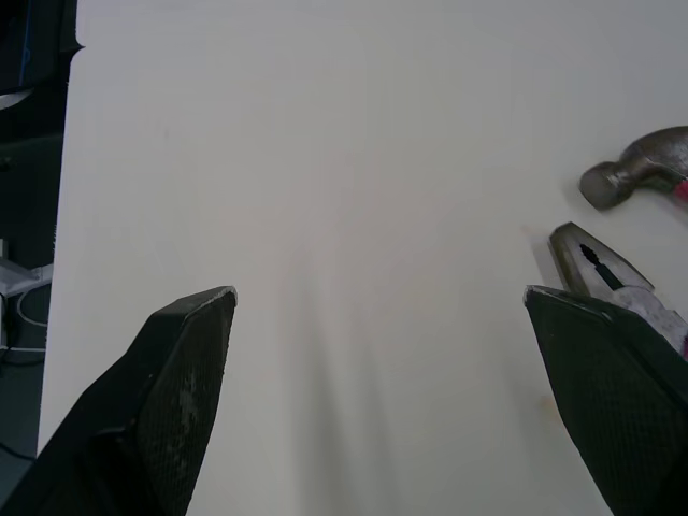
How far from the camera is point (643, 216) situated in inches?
7.68

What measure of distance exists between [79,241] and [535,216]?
0.241m

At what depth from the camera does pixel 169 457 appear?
0.063 metres

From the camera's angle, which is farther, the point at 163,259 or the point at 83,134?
the point at 83,134

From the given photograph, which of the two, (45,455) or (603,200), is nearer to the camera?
(45,455)

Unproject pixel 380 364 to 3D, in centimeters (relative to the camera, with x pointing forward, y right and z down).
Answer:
(18.2, 1.4, 4.5)

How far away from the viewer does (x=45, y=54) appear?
1.599ft

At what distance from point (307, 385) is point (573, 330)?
0.124m

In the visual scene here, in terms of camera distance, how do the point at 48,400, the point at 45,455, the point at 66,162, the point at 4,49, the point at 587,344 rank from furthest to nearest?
the point at 4,49 → the point at 66,162 → the point at 48,400 → the point at 587,344 → the point at 45,455

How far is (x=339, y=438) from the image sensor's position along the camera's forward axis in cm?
17.3

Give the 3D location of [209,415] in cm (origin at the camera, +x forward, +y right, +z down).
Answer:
(8.1, -2.7, 3.0)

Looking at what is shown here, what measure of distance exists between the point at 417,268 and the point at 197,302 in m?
0.129

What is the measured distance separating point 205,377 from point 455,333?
0.125 meters

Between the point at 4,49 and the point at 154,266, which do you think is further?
the point at 4,49

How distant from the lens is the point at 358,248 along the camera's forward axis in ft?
0.671

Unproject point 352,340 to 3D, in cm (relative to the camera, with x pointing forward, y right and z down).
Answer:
(18.8, 0.2, 3.6)

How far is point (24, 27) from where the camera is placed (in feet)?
1.672

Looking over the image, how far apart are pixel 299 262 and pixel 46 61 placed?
1.588 ft

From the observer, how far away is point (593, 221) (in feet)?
0.646

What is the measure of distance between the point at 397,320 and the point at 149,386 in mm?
138

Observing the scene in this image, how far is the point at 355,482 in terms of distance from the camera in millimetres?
165

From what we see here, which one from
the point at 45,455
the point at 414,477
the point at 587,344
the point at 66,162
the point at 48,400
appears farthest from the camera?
the point at 66,162

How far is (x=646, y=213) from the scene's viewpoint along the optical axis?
7.70 inches
